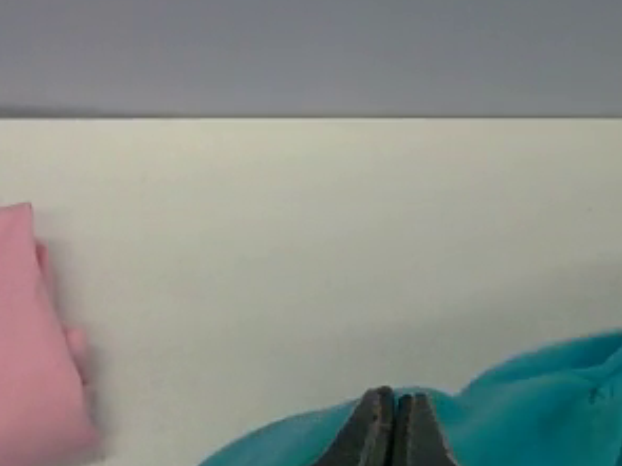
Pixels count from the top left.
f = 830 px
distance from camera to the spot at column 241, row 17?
0.577 m

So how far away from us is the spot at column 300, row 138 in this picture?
0.668 m

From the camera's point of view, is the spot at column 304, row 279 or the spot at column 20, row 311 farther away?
The spot at column 304, row 279

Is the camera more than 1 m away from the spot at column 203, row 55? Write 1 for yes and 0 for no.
0

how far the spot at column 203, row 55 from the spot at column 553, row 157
0.292 m

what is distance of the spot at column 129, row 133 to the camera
0.654 m

